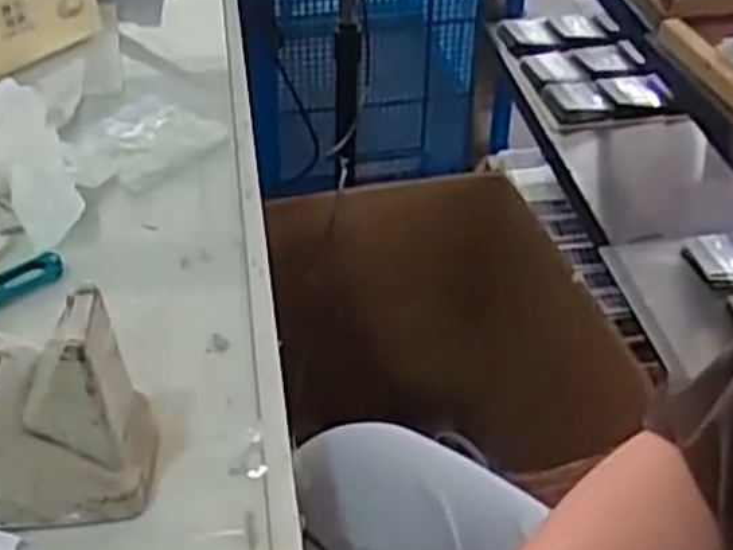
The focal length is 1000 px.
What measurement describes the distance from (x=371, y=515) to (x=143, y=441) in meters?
0.16

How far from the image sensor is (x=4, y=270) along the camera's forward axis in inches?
23.26

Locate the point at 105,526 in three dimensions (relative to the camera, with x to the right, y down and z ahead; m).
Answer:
(-0.123, 0.118, 0.461)

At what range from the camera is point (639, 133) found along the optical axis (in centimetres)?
147.1

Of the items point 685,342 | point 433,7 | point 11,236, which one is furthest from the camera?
point 433,7

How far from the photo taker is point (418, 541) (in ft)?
1.88

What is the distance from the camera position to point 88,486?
1.488ft

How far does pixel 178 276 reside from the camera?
629 mm

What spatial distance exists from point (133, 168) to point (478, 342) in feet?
2.21

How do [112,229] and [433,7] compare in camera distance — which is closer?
[112,229]

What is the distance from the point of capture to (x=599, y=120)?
1478 mm

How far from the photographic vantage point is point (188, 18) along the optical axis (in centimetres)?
108.9

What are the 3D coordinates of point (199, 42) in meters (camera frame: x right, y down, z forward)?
(-0.187, -0.258, 1.122)

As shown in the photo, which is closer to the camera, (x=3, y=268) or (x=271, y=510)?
(x=271, y=510)

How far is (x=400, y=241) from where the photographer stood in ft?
3.79

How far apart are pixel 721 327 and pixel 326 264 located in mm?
455

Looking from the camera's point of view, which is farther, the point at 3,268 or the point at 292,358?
the point at 292,358

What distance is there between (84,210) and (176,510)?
0.24 m

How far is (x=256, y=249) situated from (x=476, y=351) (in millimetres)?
671

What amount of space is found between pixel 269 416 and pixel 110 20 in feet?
1.58

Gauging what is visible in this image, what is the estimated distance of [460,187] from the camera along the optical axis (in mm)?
1134

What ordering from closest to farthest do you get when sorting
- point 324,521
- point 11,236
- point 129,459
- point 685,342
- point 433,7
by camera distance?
point 129,459 → point 324,521 → point 11,236 → point 685,342 → point 433,7

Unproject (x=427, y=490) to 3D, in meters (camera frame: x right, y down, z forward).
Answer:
(0.035, 0.126, 0.584)
